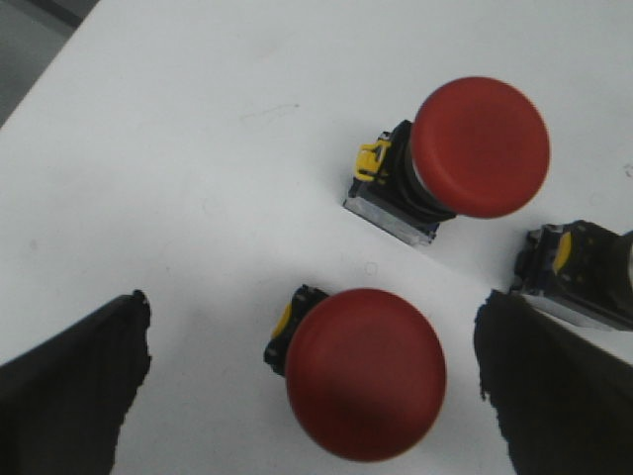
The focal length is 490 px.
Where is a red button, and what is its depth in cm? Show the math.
Pixel: (366, 370)
Opposite edges: (286, 375), (445, 375)
Size in pixels = 445 - 286 = 159 px
True size ~ 3.9 cm
Depth = focal length * true size / size in pixels = 490 * 3.9 / 159 = 12.0 cm
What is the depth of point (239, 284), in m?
0.189
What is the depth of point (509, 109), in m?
0.133
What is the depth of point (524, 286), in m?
0.193
